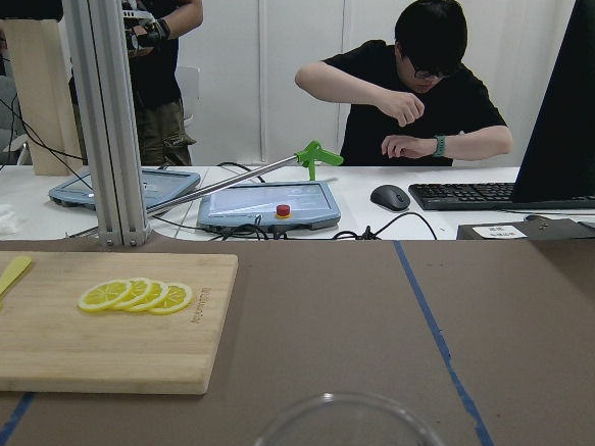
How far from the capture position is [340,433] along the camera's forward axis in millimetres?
395

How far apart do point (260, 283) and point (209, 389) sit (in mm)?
188

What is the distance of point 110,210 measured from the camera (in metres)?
0.66

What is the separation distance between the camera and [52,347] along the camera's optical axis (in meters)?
0.46

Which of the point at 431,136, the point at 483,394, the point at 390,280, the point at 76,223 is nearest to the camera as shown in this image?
the point at 483,394

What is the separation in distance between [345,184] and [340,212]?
0.868 feet

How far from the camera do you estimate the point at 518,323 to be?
21.09 inches

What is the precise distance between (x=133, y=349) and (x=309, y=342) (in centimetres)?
17.7

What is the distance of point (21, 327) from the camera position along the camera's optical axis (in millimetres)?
491

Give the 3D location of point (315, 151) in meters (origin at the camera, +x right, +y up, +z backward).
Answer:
(0.046, 0.180, -1.185)

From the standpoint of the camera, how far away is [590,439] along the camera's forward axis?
1.278ft

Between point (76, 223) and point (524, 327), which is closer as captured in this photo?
point (524, 327)

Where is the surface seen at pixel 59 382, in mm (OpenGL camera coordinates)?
(-214, -143, -427)

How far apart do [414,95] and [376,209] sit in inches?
13.86

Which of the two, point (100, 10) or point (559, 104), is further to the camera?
point (559, 104)

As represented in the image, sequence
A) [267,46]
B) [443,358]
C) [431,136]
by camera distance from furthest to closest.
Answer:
[267,46], [431,136], [443,358]

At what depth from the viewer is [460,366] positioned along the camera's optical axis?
1.537 feet

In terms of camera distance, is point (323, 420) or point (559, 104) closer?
point (323, 420)

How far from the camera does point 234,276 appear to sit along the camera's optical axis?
0.60m

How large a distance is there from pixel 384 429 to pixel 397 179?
969mm

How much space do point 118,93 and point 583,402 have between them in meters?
0.61

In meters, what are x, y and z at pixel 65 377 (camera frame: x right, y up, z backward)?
(-0.208, -0.138, -0.426)

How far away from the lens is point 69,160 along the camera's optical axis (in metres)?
1.30
